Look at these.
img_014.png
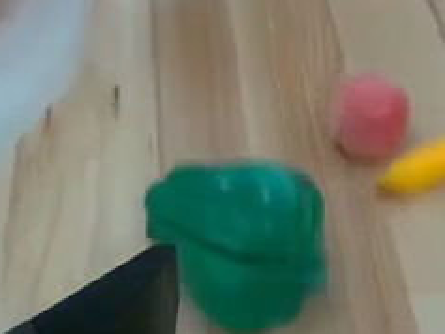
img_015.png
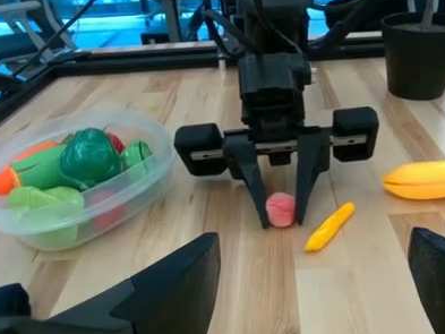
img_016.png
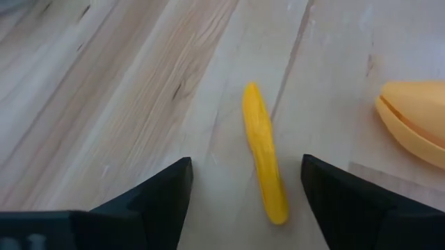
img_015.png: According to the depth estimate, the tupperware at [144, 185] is 0.328 m from the camera.
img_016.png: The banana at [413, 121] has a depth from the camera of 0.099 m.
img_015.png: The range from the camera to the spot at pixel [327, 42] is 0.677 m.
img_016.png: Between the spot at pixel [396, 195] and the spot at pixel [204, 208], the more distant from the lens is the spot at pixel [204, 208].
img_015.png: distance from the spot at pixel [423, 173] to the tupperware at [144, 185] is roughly 0.246 m
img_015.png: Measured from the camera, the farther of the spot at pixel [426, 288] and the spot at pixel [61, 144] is the spot at pixel [61, 144].
